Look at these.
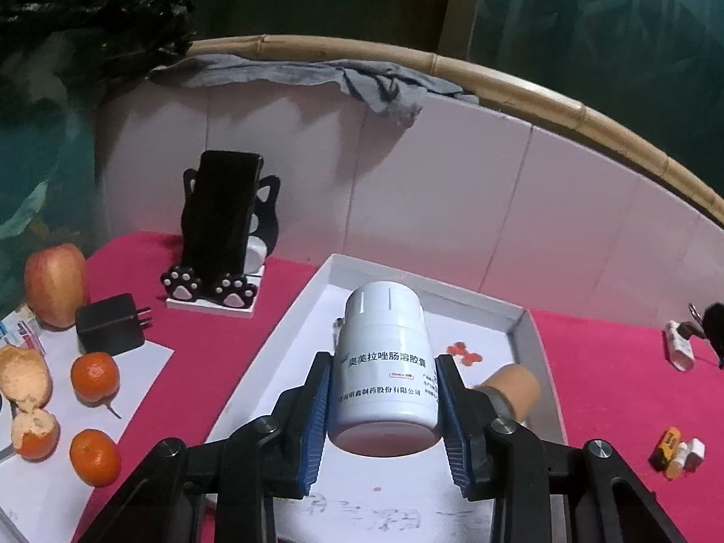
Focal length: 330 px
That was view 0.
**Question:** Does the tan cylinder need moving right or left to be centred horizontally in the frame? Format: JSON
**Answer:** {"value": "left"}

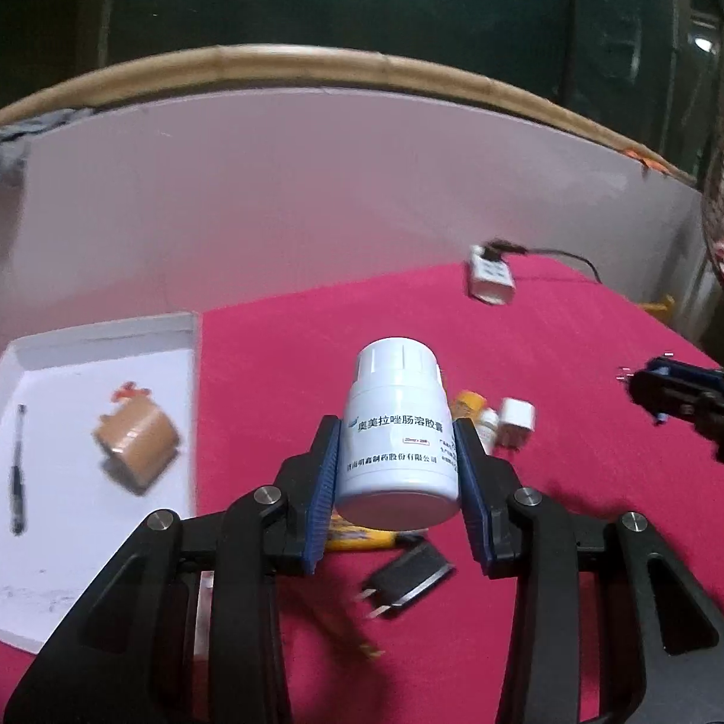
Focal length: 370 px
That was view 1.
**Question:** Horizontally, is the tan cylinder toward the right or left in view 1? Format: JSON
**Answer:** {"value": "left"}

